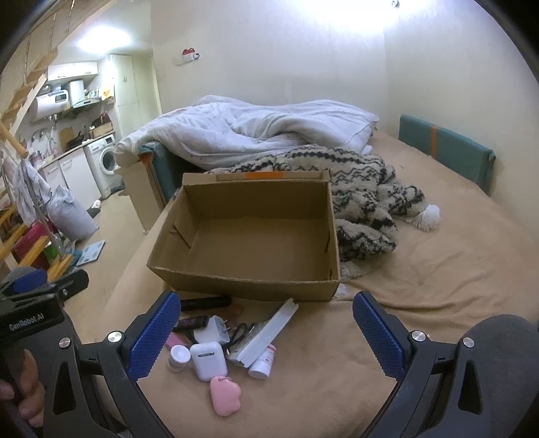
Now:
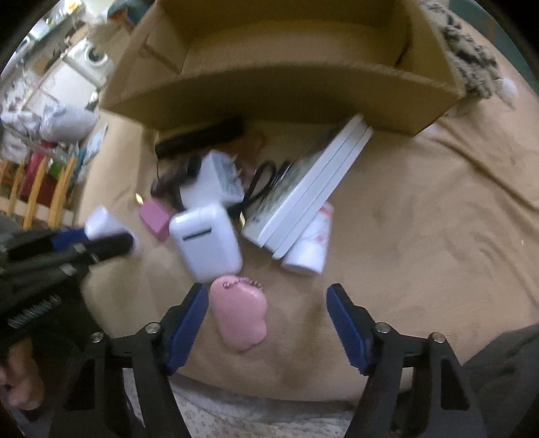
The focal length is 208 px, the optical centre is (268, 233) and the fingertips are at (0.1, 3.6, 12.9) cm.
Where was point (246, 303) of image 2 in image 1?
[230, 389]
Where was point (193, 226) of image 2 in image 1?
[204, 350]
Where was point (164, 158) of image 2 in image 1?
[184, 311]
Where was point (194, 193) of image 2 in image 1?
[203, 335]
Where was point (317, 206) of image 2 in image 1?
[265, 345]
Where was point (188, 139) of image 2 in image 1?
[199, 303]
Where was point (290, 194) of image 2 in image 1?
[252, 340]
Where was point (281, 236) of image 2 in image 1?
[247, 358]
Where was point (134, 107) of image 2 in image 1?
[163, 273]
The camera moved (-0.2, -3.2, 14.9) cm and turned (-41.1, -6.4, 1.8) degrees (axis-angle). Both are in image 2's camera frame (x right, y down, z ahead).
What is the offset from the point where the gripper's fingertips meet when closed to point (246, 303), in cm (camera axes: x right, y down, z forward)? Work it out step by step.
Same point in image 1: (230, 389)
Lens distortion: too large to triangulate
Estimated depth ≈ 12.6 cm
Right of the camera ≈ -1.4 cm
Down from the camera ≈ 4.4 cm
Offset = (right, down, depth) - fingertips = (-1.4, 4.4, 12.6) - (0.1, 3.6, 12.9) = (-1.5, 0.8, -0.3) cm
Between the fingers? yes
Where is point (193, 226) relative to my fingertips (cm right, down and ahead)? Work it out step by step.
Same point in image 1: (204, 350)
Lens distortion: too large to triangulate
Estimated depth ≈ 12.9 cm
Right of the camera ≈ -4.8 cm
Down from the camera ≈ -0.5 cm
Offset = (right, down, depth) - fingertips = (-4.8, -0.5, 12.9) - (0.1, 3.6, 12.9) = (-4.9, -4.1, 0.0) cm
Between the fingers? no
